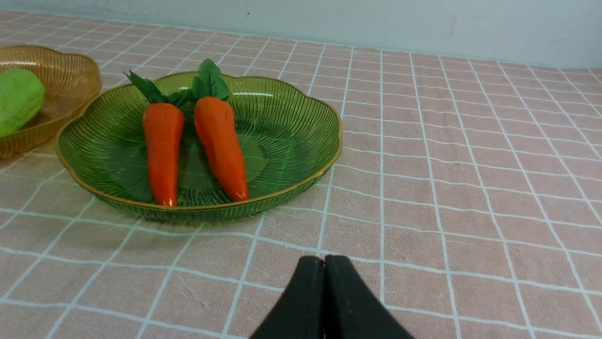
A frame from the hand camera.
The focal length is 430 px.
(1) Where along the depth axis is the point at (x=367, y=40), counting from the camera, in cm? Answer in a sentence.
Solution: The picture puts the point at (x=367, y=40) at a depth of 71.6 cm.
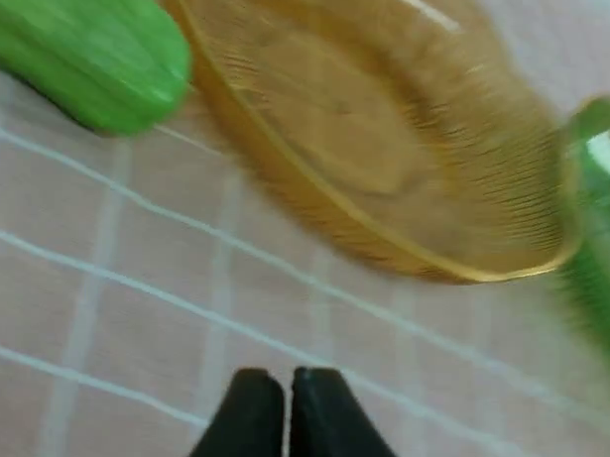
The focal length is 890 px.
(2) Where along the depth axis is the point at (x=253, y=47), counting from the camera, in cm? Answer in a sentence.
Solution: The picture puts the point at (x=253, y=47) at a depth of 44.7 cm.
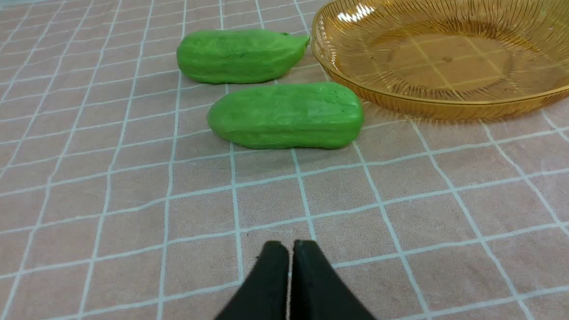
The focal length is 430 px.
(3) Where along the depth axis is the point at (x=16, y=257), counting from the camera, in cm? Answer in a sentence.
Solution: The picture puts the point at (x=16, y=257) at a depth of 28.2 cm.
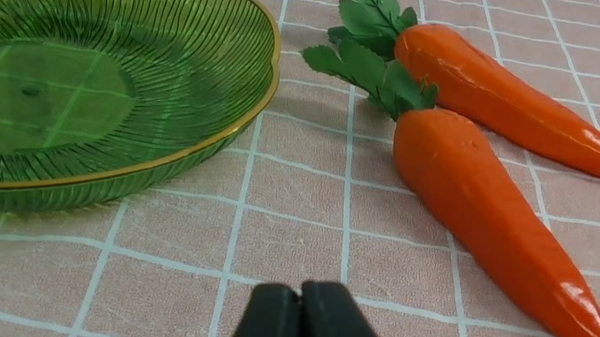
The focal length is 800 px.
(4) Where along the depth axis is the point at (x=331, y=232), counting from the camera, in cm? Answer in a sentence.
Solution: The picture puts the point at (x=331, y=232) at a depth of 35.9 cm.
